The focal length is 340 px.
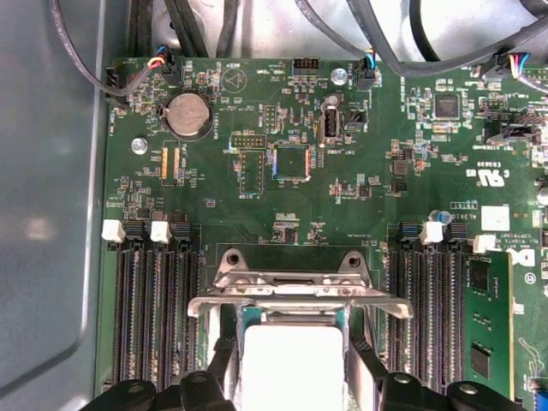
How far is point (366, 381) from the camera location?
0.378ft

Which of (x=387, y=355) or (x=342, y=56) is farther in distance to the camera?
(x=342, y=56)

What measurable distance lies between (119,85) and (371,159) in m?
0.125

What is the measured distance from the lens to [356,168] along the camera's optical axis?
0.160 metres

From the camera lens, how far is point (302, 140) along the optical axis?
16.1cm

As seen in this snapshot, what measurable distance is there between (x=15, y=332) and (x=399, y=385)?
12.3 cm

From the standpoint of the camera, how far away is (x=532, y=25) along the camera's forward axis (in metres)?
0.150

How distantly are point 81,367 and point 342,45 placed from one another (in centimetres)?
17.2

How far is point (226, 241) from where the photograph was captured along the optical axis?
159mm

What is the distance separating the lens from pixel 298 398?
0.145 metres

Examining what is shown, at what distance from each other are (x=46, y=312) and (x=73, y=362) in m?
0.031

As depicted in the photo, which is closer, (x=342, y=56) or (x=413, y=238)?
(x=413, y=238)

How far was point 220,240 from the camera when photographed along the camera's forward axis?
0.521 ft

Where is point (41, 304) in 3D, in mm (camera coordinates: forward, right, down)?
(123, -84, 35)

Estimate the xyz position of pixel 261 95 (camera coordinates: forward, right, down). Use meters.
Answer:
(0.163, -0.005, -0.054)

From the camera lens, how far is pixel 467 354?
14.7 cm
